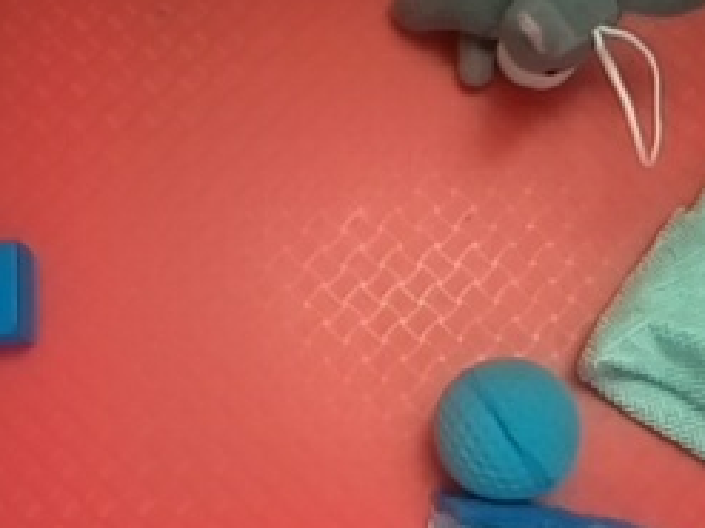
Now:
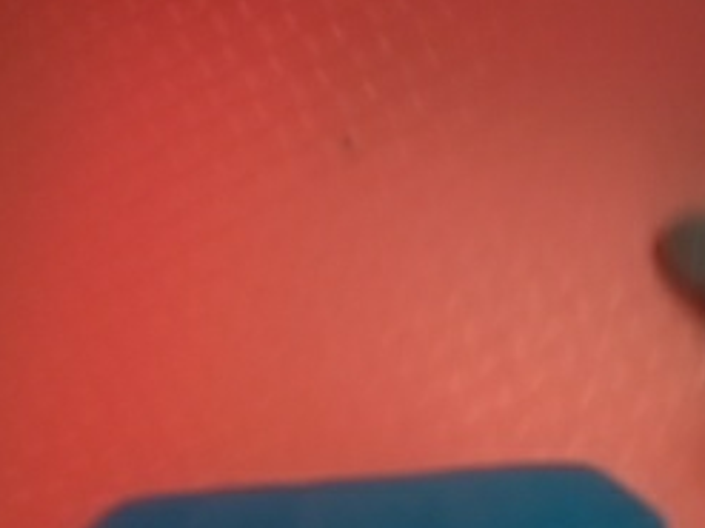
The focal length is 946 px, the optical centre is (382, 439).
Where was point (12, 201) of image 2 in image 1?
out of view
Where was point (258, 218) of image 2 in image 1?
[114, 80]
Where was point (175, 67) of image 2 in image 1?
[24, 0]
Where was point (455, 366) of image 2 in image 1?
[283, 133]
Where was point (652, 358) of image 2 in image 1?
[412, 87]
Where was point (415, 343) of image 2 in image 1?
[250, 127]
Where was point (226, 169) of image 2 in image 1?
[82, 55]
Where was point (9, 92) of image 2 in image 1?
out of view
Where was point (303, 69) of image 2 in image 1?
out of view
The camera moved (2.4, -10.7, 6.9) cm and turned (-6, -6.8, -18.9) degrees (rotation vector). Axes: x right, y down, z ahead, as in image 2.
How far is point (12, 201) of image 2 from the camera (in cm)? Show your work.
Same point in image 1: out of view, so can't triangulate
Depth ≈ 21.8 cm
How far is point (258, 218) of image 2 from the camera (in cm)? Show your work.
Same point in image 1: (114, 80)
Lens distortion: small
Without the rotation = (114, 80) rotated by (6, 6.8, 18.9) degrees = (369, -81)
Parallax in y = -81 − 218 = -299 px
Pixels from centre = -81 − 439 = -520 px
Depth = (focal length × move down − pixels from centre × move ahead) ÷ parallax = (946 × (-10.7) − (-520) × 6.9) ÷ (-299) = (-10122.2 − (-3588)) ÷ (-299) = -6534.2 ÷ (-299) = 21.9 cm
